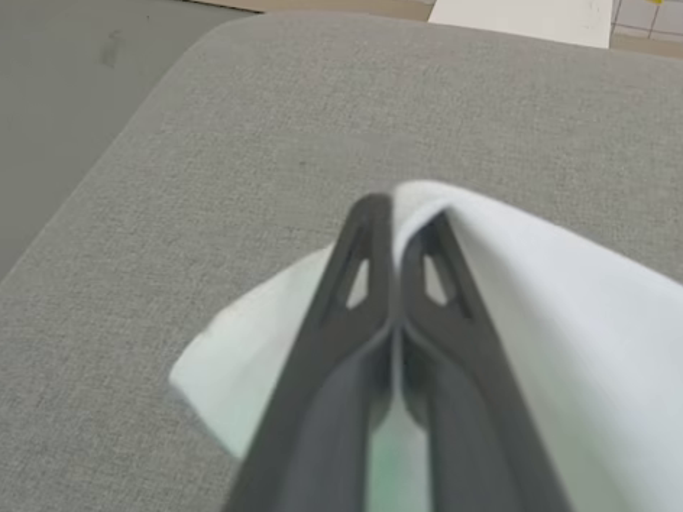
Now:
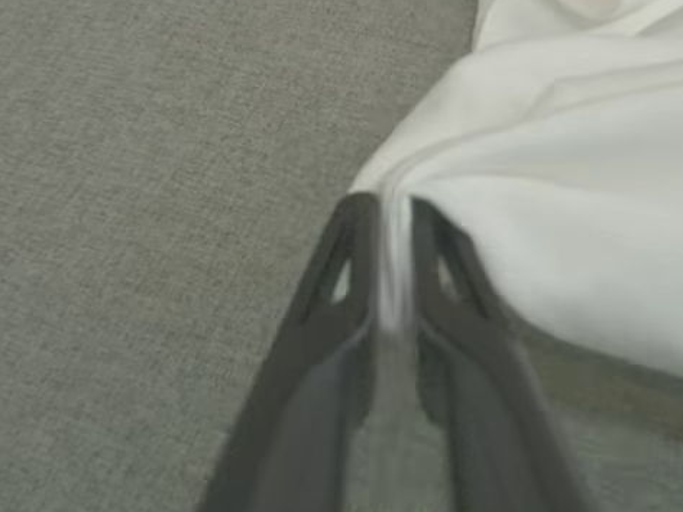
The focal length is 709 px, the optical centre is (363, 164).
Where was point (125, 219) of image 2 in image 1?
out of view
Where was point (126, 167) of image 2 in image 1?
[170, 473]
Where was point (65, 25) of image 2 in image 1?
[110, 349]
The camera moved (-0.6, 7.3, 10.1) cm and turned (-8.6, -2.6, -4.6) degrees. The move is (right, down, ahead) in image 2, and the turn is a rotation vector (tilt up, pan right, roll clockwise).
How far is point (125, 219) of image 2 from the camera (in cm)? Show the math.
Same point in image 1: out of view, so can't triangulate
Depth by eye ≈ 18.8 cm
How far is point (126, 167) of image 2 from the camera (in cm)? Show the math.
Same point in image 1: (170, 473)
Lens distortion: small
Without the rotation = (170, 473) rotated by (8.6, 2.6, 4.6) degrees = (194, 337)
Shift in y = 337 - 167 = 170 px
Pixels from centre = 337 - 164 = 173 px
Depth = (focal length · move down - pixels from centre · move ahead) / shift = (709 · 7.3 - 173 · 10.1) / 170 = (5175.7 - 1747.3) / 170 = 3428.4 / 170 = 20.2 cm
